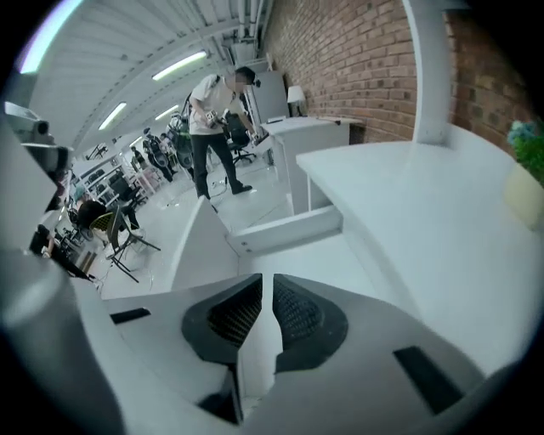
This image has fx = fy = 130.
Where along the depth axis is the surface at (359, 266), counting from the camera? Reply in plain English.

The distance from the camera to the surface at (359, 266) is 23.7 centimeters.

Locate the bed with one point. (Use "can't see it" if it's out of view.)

can't see it

